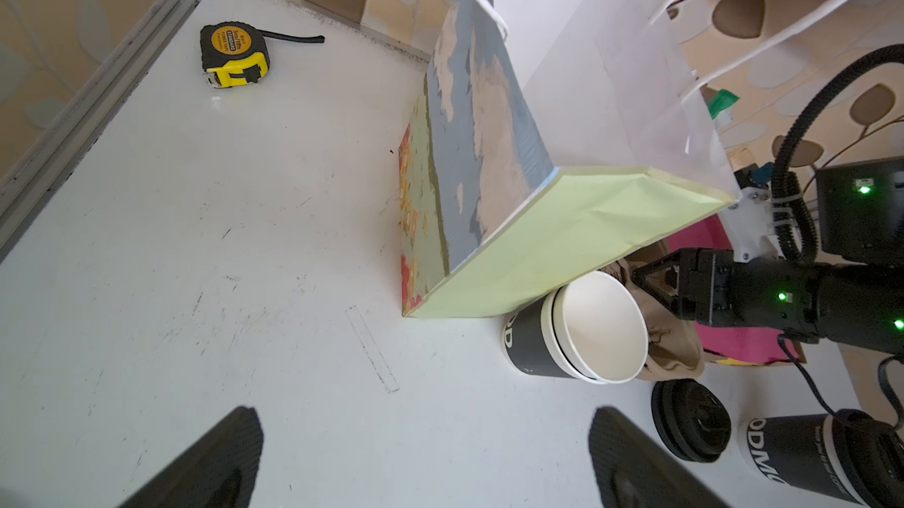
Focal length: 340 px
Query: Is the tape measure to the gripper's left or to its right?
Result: left
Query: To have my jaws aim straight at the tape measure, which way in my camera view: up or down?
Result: up
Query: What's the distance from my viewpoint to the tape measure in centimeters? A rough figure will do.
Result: 38
